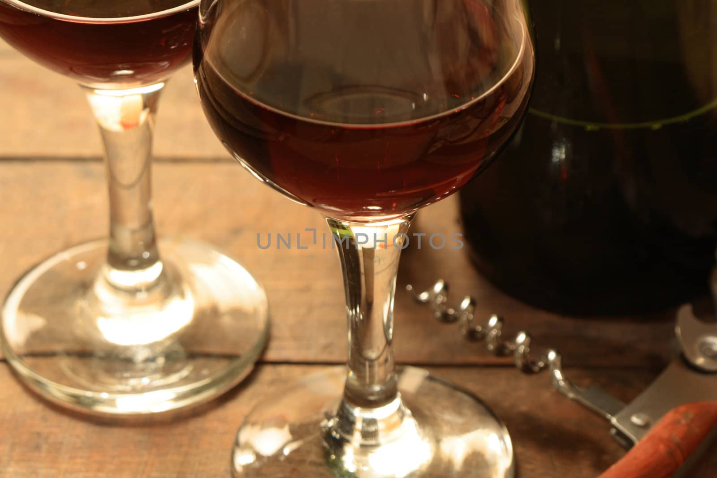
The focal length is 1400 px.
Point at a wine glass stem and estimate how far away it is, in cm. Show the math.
Location: (129, 183)
Edges: (123, 89), (135, 290)
Size in pixels = sqrt((135 - 123)^2 + (290 - 89)^2) = 201 px
Actual size: about 4.8 cm
Distance from the camera = focal length * actual size / size in pixels = 1400 * 4.8 / 201 = 33.4 cm
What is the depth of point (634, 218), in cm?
32.8
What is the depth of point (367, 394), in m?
0.312
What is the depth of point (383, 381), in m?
0.311
